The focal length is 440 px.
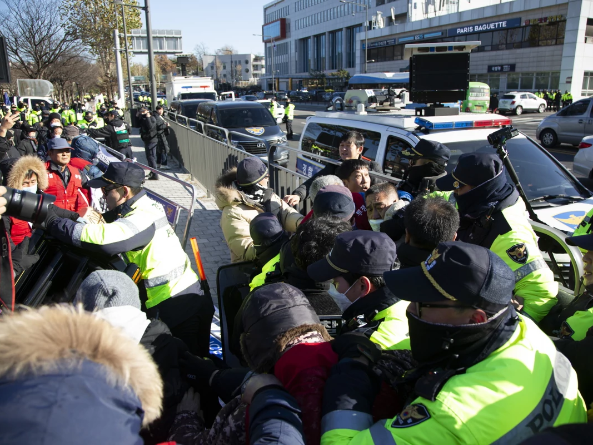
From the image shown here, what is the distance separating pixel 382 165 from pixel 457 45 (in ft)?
9.05

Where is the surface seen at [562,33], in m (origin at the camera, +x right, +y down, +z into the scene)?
(26.17, -18.64, 43.19)

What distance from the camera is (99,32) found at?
34.1 m

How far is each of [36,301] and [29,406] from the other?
2440 mm

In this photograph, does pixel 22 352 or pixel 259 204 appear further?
pixel 259 204

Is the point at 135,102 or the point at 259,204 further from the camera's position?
the point at 135,102

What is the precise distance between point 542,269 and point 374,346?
56.4 inches

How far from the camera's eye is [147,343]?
206 centimetres

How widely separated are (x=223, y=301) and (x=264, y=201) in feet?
4.15

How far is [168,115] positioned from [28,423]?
60.3ft

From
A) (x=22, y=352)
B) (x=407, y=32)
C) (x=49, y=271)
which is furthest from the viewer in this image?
(x=407, y=32)

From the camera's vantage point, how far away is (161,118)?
12715 millimetres

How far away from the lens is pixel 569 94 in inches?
1344

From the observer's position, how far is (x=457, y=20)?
52.7 meters

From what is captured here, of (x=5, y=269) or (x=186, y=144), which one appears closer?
(x=5, y=269)

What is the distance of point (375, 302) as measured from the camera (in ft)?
6.69

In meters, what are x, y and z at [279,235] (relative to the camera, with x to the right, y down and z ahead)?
(-0.12, 0.09, 3.23)

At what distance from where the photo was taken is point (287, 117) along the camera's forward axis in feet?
67.7

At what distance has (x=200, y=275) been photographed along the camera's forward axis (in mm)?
3749

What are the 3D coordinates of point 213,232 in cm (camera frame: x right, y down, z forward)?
(-151, 18, 806)

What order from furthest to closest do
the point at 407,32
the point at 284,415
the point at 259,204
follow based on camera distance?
1. the point at 407,32
2. the point at 259,204
3. the point at 284,415

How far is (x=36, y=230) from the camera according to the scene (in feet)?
10.9

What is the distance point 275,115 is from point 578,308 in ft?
74.3
